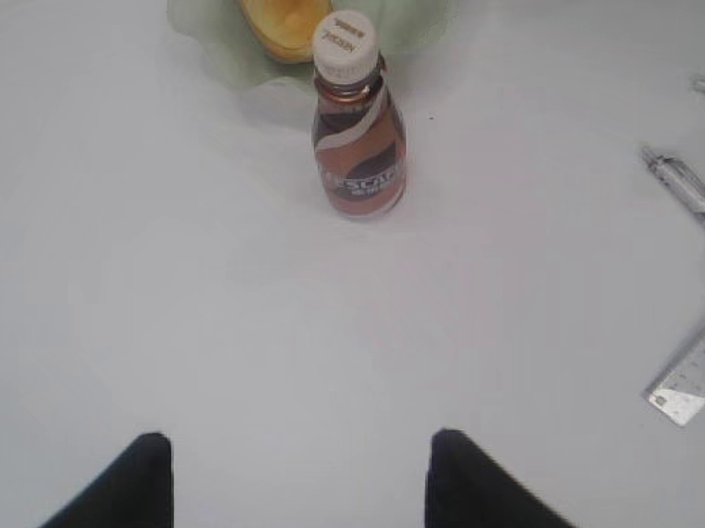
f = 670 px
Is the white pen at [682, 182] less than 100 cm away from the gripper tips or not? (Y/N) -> Y.
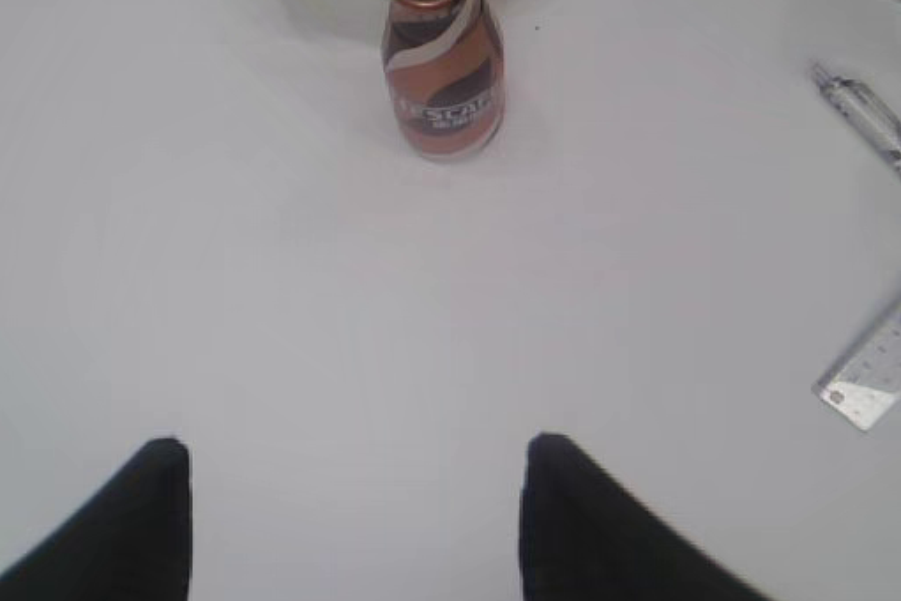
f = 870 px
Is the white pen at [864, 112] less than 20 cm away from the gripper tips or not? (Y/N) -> N.
